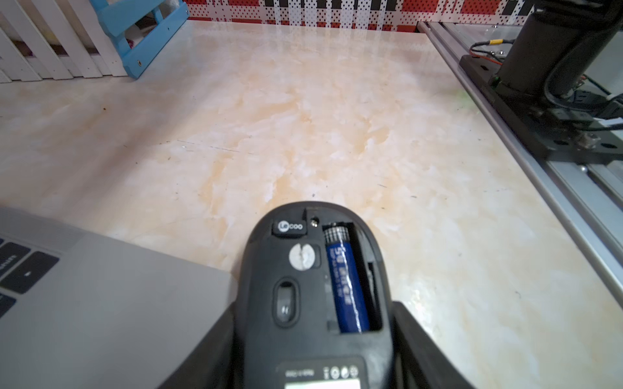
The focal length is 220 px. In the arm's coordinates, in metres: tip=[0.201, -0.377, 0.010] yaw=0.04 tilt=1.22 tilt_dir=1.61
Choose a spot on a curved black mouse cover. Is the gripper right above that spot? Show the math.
Curved black mouse cover: at (295, 349)
Spot straight below the gripper: (314, 316)
Offset right in the image ≈ -0.006 m
Offset up in the image ≈ -0.015 m
Image right, in the arm's axes = (cos(yaw), sin(yaw)) = (cos(0.04), sin(0.04)) = (0.999, 0.040)
Image up, in the arm's axes = (-sin(yaw), cos(yaw)) = (-0.040, 0.999)
Move = offset right × image right + offset up × image up = -0.006 × (0.999, 0.040) + (-0.015) × (-0.040, 0.999) = (-0.005, -0.015) m
New position = tip + move = (0.201, -0.377) + (-0.005, -0.015) = (0.196, -0.392) m
Length of the move = √((-0.005)² + (-0.015)²) = 0.016 m
Lined up (within 0.02 m)? 0.016 < 0.02, so yes
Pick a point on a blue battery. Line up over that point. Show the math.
Blue battery: at (351, 311)
Spot straight below the gripper: (314, 316)
Offset right in the image ≈ 0.013 m
Offset up in the image ≈ -0.005 m (as if seen from straight overhead; perspective puts the point's pixel above the landing spot)
Image right, in the arm's axes = (cos(yaw), sin(yaw)) = (cos(0.04), sin(0.04)) = (0.999, 0.040)
Image up, in the arm's axes = (-sin(yaw), cos(yaw)) = (-0.040, 0.999)
Move = offset right × image right + offset up × image up = 0.013 × (0.999, 0.040) + (-0.005) × (-0.040, 0.999) = (0.013, -0.004) m
New position = tip + move = (0.201, -0.377) + (0.013, -0.004) = (0.214, -0.381) m
Length of the move = √(0.013² + (-0.004)²) = 0.014 m
Lined up before moving (within 0.02 m)? 0.014 < 0.02, so yes
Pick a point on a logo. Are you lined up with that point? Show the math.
Logo: at (284, 226)
Spot straight below the gripper: (314, 316)
Offset right in the image ≈ -0.012 m
Offset up in the image ≈ 0.025 m
Image right, in the arm's axes = (cos(yaw), sin(yaw)) = (cos(0.04), sin(0.04)) = (0.999, 0.040)
Image up, in the arm's axes = (-sin(yaw), cos(yaw)) = (-0.040, 0.999)
Move = offset right × image right + offset up × image up = -0.012 × (0.999, 0.040) + 0.025 × (-0.040, 0.999) = (-0.013, 0.024) m
New position = tip + move = (0.201, -0.377) + (-0.013, 0.024) = (0.188, -0.353) m
Length of the move = √((-0.013)² + 0.024²) = 0.027 m
Lined up (within 0.02 m)? 0.027 ≥ 0.02, so no
